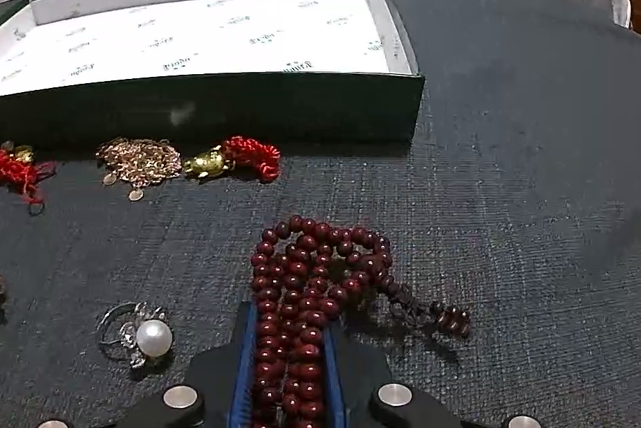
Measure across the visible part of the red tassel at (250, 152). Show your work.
Physical size: about 2.6 cm
Endpoints: (227, 138), (279, 171)
Size in pixels = sqrt((279 - 227)^2 + (171 - 138)^2) = 62 px
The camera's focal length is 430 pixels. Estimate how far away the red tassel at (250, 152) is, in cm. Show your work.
Distance from the camera = focal length * physical size / size in pixels = 430 * 2.6 / 62 = 18.0 cm
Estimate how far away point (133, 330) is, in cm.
13.0
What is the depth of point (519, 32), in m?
0.282
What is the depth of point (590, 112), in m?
0.206
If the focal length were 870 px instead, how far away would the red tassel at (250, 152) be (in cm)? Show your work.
Distance from the camera = focal length * physical size / size in pixels = 870 * 2.6 / 62 = 36.5 cm
